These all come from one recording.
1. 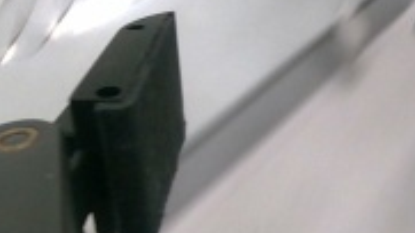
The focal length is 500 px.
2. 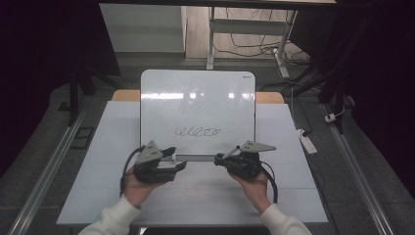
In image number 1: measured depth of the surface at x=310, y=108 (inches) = 10.5
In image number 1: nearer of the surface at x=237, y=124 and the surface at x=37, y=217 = surface at x=37, y=217
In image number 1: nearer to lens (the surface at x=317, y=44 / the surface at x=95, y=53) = surface at x=95, y=53
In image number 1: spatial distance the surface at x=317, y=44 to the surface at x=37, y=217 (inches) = 8.4
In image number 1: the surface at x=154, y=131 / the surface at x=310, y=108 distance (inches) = 7.5
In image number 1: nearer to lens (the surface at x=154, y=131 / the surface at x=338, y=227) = surface at x=154, y=131
